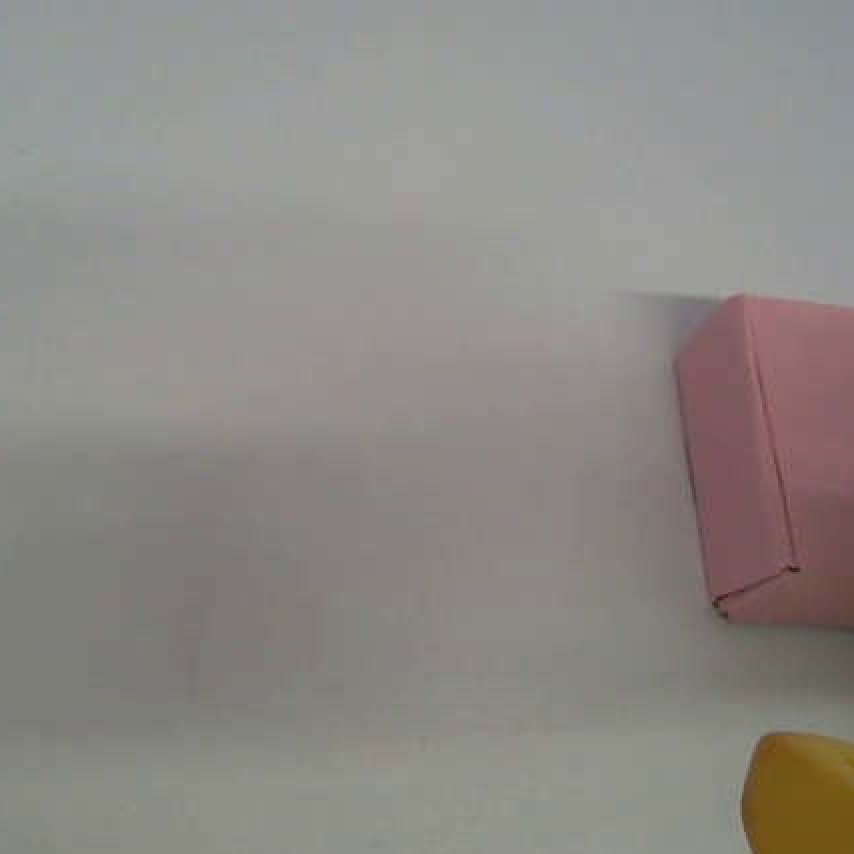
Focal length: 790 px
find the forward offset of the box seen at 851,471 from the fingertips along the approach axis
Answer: 15.4 cm
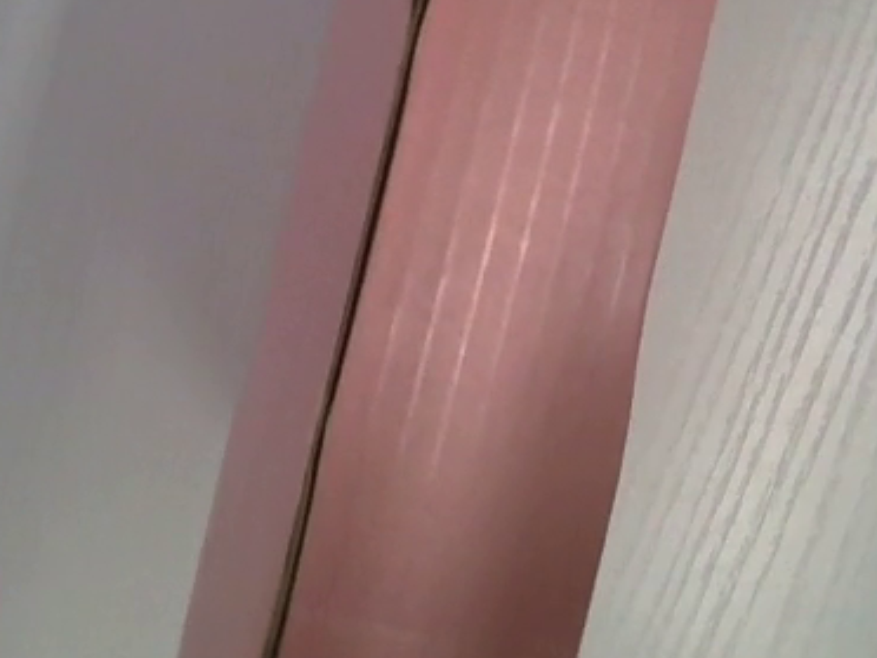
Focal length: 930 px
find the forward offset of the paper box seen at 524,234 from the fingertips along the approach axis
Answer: 1.7 cm
